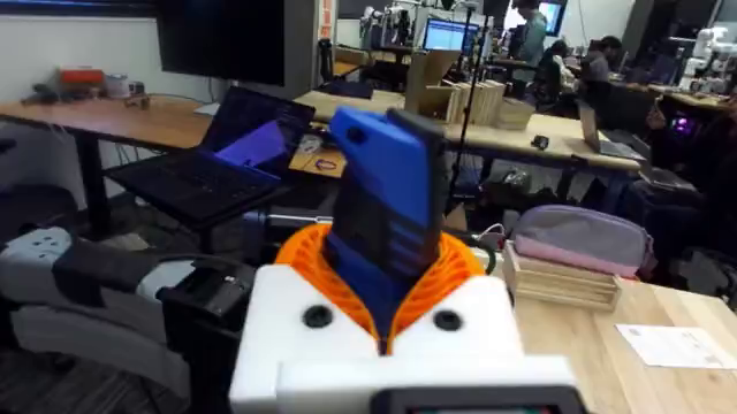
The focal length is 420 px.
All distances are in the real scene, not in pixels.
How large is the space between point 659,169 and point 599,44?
344.0 centimetres

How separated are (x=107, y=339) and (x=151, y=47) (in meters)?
2.45

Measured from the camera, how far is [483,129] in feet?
7.50

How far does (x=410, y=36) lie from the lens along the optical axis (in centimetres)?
363.2

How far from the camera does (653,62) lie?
5.04 metres

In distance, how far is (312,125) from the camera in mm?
1743

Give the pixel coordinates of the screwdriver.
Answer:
(386,213)

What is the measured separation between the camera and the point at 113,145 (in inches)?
89.02

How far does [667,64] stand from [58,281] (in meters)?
5.85

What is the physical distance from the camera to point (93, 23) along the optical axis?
79.08 inches

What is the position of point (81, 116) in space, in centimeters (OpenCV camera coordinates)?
(-105.4, -30.4, 151.5)

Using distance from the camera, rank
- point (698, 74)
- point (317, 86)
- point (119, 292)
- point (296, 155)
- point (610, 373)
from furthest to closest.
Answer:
point (698, 74)
point (317, 86)
point (296, 155)
point (610, 373)
point (119, 292)

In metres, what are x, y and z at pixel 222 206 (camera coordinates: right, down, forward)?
(-0.314, 0.012, 0.876)

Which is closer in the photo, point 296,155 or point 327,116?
point 296,155

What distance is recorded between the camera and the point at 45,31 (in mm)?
1795

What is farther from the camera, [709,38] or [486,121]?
[709,38]

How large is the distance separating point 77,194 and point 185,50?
98.9cm

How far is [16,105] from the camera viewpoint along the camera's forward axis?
1610mm
